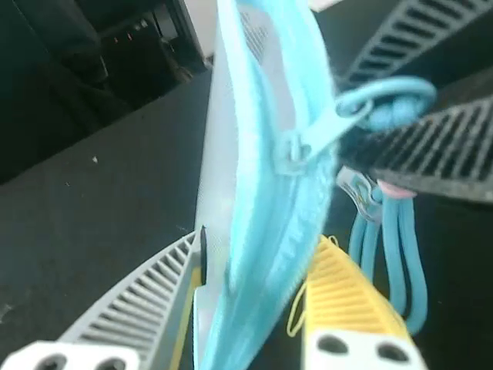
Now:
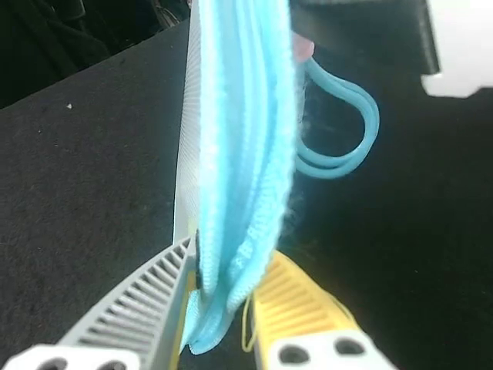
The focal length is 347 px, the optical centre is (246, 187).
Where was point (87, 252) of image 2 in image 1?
hidden
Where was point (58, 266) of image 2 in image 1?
hidden
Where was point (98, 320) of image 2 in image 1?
on the gripper
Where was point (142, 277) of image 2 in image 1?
on the gripper
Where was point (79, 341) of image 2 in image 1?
on the gripper
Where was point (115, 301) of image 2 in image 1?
on the gripper
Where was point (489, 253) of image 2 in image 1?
out of view
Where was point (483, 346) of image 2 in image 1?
out of view
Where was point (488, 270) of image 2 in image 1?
out of view
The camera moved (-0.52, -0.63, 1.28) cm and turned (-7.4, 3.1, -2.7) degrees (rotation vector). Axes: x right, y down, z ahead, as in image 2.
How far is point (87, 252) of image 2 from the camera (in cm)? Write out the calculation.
Same point in image 1: hidden, so can't triangulate
Depth ≈ 28.8 cm
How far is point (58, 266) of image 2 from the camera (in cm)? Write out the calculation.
Same point in image 1: hidden, so can't triangulate
Depth ≈ 29.2 cm
